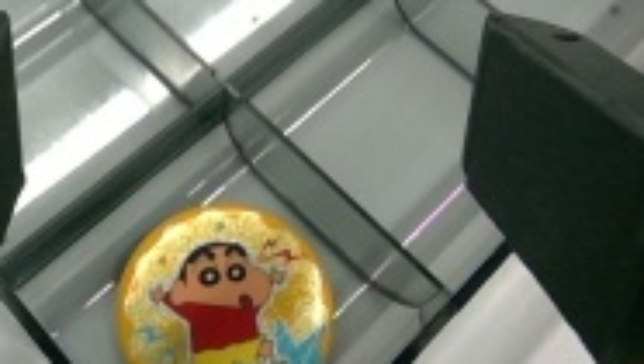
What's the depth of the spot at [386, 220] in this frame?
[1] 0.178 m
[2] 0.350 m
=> [1]
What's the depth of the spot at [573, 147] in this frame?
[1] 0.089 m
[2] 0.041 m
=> [1]
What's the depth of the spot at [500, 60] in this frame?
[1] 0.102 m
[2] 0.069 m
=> [1]
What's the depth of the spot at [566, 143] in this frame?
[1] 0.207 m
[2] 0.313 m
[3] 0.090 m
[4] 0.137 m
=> [3]
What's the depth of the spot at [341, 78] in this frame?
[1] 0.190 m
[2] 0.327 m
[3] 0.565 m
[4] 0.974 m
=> [1]
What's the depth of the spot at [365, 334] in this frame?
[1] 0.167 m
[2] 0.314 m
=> [1]
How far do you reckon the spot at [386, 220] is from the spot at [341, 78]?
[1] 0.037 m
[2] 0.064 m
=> [1]
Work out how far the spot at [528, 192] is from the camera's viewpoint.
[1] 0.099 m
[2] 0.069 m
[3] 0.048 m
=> [1]
